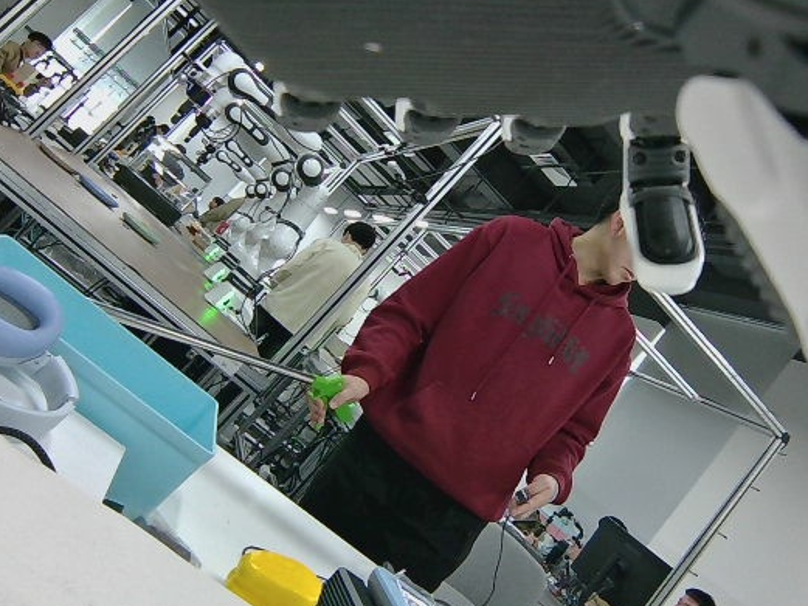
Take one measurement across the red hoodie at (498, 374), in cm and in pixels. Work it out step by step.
Physical size ≈ 54.3 cm
Endpoints: (411, 462), (589, 285)
Size in the image = sqrt((589 - 411)^2 + (462 - 285)^2) = 251 px
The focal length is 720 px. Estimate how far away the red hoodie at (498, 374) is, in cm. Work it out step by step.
Depth = focal length * physical size / size in the image = 720 * 54.3 / 251 = 155.8 cm
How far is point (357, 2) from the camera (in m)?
0.09
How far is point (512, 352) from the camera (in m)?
1.55
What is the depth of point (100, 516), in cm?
48.3
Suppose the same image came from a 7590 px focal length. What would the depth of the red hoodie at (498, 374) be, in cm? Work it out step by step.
Depth = focal length * physical size / size in the image = 7590 * 54.3 / 251 = 1642.0 cm
